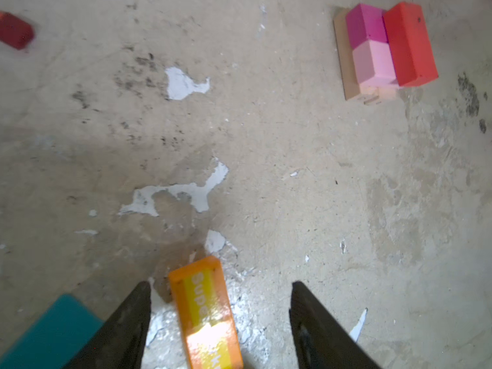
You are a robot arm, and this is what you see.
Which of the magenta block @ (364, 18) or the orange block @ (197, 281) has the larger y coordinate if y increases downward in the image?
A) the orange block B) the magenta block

A) the orange block

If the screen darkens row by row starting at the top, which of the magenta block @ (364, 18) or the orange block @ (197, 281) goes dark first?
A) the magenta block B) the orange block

A) the magenta block

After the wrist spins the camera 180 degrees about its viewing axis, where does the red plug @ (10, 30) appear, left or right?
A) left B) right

B) right

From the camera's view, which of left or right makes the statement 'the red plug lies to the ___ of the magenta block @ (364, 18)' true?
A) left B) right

A) left

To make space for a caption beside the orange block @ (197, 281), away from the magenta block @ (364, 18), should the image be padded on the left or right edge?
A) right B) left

B) left

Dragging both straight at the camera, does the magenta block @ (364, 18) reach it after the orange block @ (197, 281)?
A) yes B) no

A) yes

